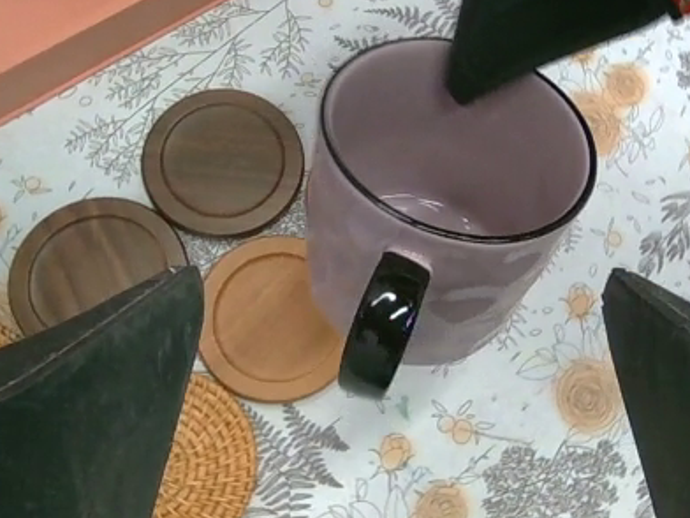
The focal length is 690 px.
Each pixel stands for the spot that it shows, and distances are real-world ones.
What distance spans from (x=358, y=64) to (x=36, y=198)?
9.51 inches

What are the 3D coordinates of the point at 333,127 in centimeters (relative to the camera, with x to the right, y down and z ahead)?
(-0.3, -4.2, 21.7)

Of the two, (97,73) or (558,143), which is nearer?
(558,143)

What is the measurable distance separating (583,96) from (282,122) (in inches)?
7.78

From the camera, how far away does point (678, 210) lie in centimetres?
42.5

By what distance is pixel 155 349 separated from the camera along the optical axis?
0.129 meters

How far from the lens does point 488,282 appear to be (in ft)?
0.663

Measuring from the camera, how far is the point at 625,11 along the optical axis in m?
0.192

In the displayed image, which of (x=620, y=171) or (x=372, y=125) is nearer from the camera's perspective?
(x=372, y=125)

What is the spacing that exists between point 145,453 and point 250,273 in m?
0.263

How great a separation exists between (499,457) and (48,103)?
12.66 inches

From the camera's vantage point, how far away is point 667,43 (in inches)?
17.80

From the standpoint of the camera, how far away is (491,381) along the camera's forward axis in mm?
391

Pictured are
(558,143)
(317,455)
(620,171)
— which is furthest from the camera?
(620,171)

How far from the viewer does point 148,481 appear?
12.8cm

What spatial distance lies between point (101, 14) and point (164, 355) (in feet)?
0.995

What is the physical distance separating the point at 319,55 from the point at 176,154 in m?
0.107

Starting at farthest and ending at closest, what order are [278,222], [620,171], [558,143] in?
1. [620,171]
2. [278,222]
3. [558,143]

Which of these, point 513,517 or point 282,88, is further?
point 282,88

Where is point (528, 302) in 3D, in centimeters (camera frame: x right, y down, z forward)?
(10.9, 2.5, 40.3)

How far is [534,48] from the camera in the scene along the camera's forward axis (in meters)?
0.212

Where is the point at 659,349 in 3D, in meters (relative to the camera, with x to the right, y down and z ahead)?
(0.054, 0.016, 0.116)

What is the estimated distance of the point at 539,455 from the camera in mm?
385
